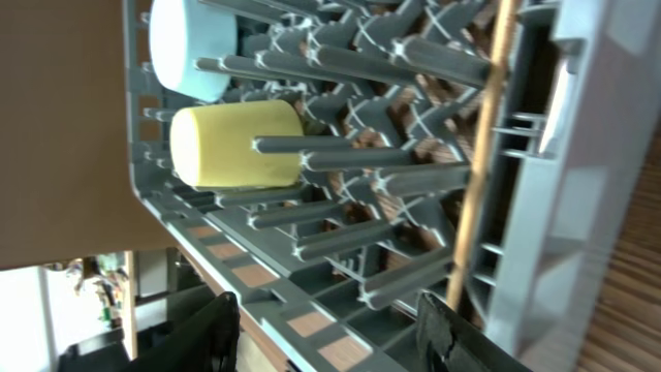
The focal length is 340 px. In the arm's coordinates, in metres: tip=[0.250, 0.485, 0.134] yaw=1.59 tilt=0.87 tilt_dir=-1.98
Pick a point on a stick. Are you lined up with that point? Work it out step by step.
Stick: pixel (506, 20)
Going straight down, the gripper lands at: (507, 231)
Error right in the image ≈ 0.005 m
Error up in the image ≈ 0.104 m
Image right, in the arm's axes = (cos(yaw), sin(yaw)) = (cos(1.59), sin(1.59)) = (-0.019, 1.000)
Image up, in the arm's axes = (-sin(yaw), cos(yaw)) = (-1.000, -0.019)
Move = error right × image right + error up × image up = 0.005 × (-0.019, 1.000) + 0.104 × (-1.000, -0.019) = (-0.104, 0.003) m
Goal = tip + move = (0.250, 0.485) + (-0.104, 0.003) = (0.146, 0.488) m
Distance to move = √((-0.104)² + 0.003²) = 0.104 m
Lined up (within 0.02 m)? 0.104 ≥ 0.02, so no
